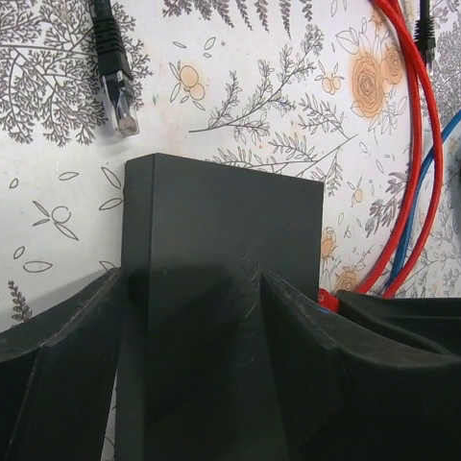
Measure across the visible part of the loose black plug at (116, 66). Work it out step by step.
True size ≈ 1.1 cm
Edge pixels: (98, 70), (128, 65)
Size in pixels = √((128 − 98)² + (70 − 65)²) = 30 px
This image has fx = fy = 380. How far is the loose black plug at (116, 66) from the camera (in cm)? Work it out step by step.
Distance = focal length × true size / size in pixels = 380 × 1.1 / 30 = 13.9 cm
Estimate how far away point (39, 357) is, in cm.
6.8
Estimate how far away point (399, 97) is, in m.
0.285
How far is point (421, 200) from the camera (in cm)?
31.3
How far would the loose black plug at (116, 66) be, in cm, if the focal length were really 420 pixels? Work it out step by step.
Distance = focal length × true size / size in pixels = 420 × 1.1 / 30 = 15.4 cm
